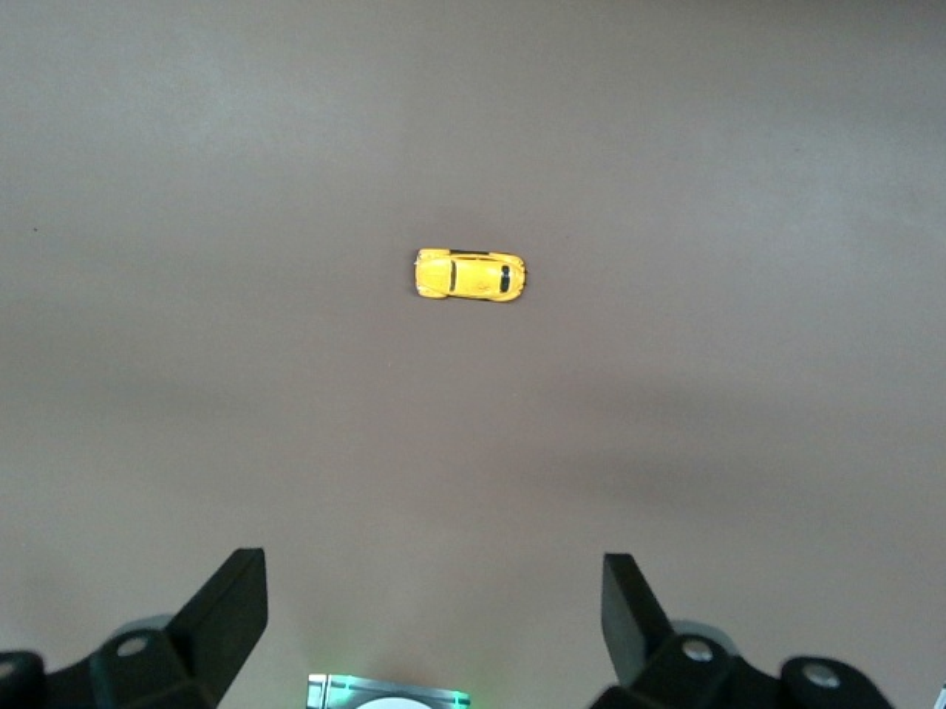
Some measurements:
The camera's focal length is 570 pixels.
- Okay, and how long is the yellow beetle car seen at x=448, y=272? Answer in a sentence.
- Judging from the image, the yellow beetle car seen at x=448, y=272 is about 10.5 centimetres long.
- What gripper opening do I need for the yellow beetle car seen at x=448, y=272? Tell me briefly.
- The yellow beetle car seen at x=448, y=272 measures 4.5 centimetres across.
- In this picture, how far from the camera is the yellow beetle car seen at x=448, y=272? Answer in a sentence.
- Relative to the camera, the yellow beetle car seen at x=448, y=272 sits at a depth of 54.1 centimetres.
